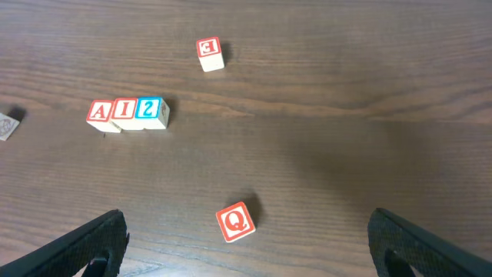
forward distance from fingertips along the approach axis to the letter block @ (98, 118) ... 0.21 m.
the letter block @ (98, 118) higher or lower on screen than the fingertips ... Higher.
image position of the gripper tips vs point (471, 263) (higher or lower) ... Higher.
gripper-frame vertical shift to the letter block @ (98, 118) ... Down by 0.03 m.
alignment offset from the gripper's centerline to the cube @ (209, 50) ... Left by 0.05 m and up by 0.04 m.
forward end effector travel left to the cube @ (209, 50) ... 0.27 m.
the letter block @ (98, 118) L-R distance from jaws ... Left by 0.18 m.
